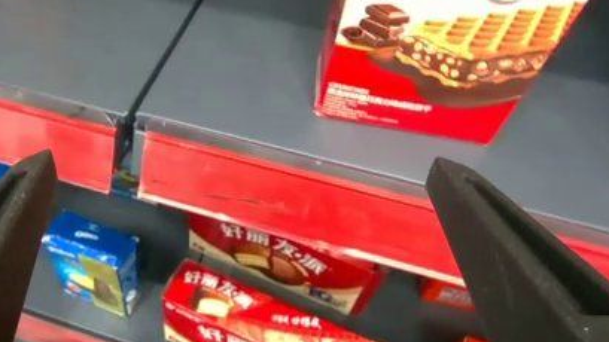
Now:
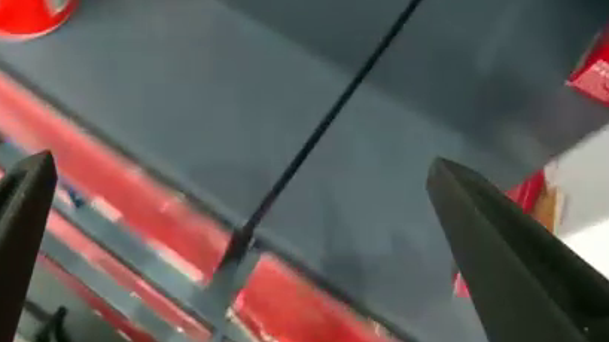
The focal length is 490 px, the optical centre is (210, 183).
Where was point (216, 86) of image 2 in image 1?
[76, 30]
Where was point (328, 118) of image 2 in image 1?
[179, 33]
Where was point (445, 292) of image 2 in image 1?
[310, 118]
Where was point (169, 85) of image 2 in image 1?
[33, 37]
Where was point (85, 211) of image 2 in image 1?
out of view
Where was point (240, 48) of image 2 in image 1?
[91, 4]
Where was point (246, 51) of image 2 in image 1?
[97, 5]
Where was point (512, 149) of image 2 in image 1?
hidden
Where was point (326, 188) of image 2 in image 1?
[190, 75]
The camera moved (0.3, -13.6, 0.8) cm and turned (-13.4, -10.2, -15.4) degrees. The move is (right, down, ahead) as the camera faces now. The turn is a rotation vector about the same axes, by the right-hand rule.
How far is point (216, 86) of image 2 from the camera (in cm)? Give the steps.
Same point in image 1: (76, 30)
Lens distortion: small
Corrected for the turn = (76, 30) rotated by (13.4, 10.2, 15.4) degrees = (221, -123)
Shift in y = -123 - 86 = -209 px
Pixels from centre = -123 - 183 = -306 px
Depth = (focal length × move down - pixels from centre × move ahead) / shift = (490 × (-13.6) - (-306) × 0.8) / (-209) = (-6664 - (-244.8)) / (-209) = -6419.2 / (-209) = 30.7 cm
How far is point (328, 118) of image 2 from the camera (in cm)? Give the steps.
Same point in image 1: (179, 33)
Lens distortion: small
Corrected for the turn = (179, 33) rotated by (13.4, 10.2, 15.4) degrees = (330, -97)
Shift in y = -97 - 118 = -215 px
Pixels from centre = -97 - 183 = -280 px
Depth = (focal length × move down - pixels from centre × move ahead) / shift = (490 × (-13.6) - (-280) × 0.8) / (-215) = (-6664 - (-224)) / (-215) = -6440 / (-215) = 30.0 cm
